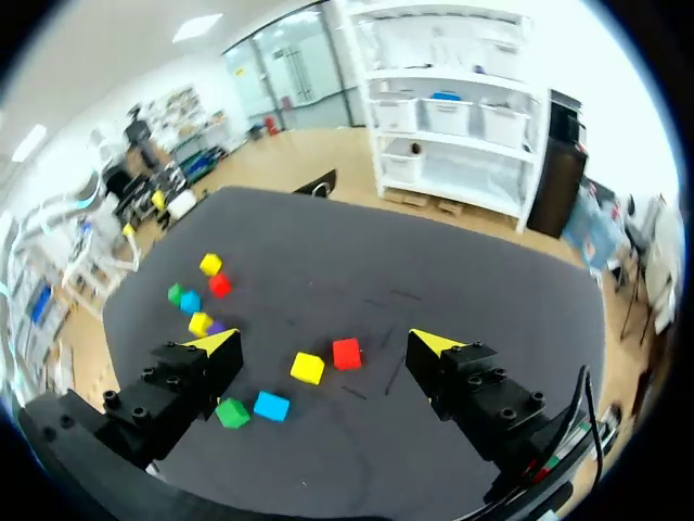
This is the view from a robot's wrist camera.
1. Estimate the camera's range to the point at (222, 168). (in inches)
142.0 inches
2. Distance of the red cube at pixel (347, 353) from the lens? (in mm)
255 millimetres
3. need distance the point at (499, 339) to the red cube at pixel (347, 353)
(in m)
0.212 metres
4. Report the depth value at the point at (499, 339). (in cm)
23.6 centimetres
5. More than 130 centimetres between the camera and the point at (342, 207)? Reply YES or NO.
NO
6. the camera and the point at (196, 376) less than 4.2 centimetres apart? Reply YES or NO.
NO
